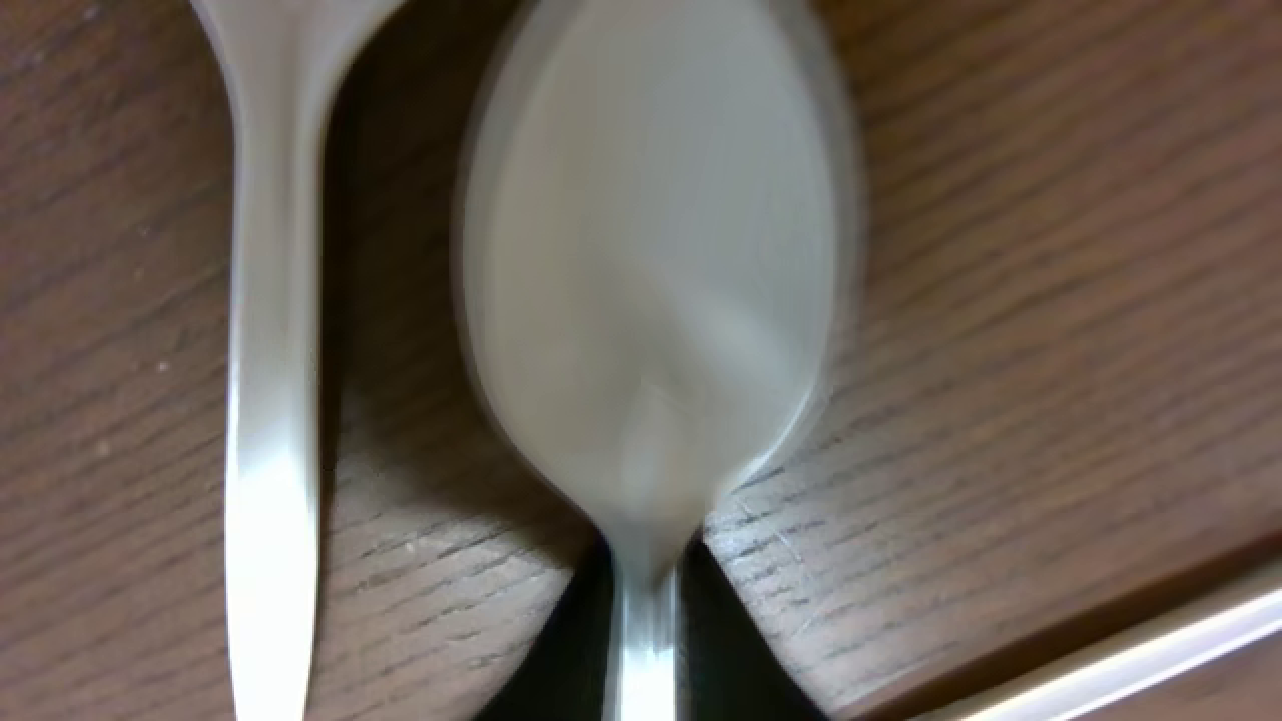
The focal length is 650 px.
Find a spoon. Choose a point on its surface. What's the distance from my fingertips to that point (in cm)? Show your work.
Where the fingertips would meet: at (633, 596), depth ≈ 9.5 cm
Spoon: at (656, 231), depth ≈ 7.3 cm
Forward = object depth − fingertip depth = 7.3 − 9.5 = -2.2 cm
Right of the fingertips ≈ 0.3 cm
Down from the fingertips ≈ -4.9 cm
Total distance = √(forward² + right² + down²) = √((-2.2)² + 0.3² + (-4.9)²) = 5.4 cm
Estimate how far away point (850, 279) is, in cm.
7.9
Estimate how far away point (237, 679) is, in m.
0.10
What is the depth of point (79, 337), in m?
0.08
